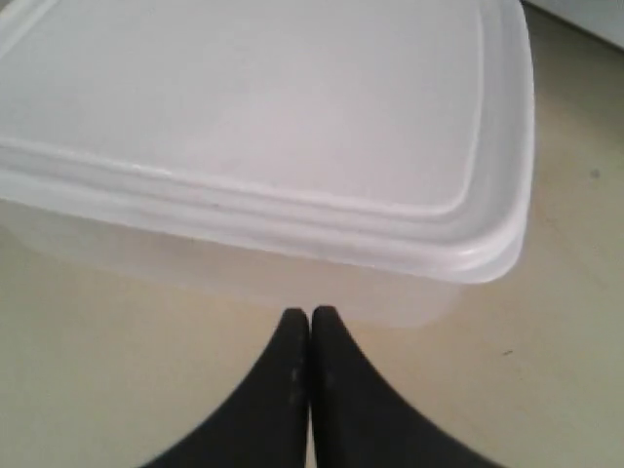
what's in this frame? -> A white plastic container with a rounded-corner lid sits on a beige surface, with dark gripper fingers poking in at the bottom.
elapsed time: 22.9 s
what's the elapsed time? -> The elapsed time is 22.9 s.
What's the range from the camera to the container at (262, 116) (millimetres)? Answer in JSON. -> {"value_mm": 146}
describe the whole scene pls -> A white plastic container with a lid fills much of the upper part of the view, partly cut off by the frame. It rests on a beige surface with a few small dark specks, and a pale edge shows in the top right corner. Two dark, pointed gripper fingers come in from the bottom, close together.
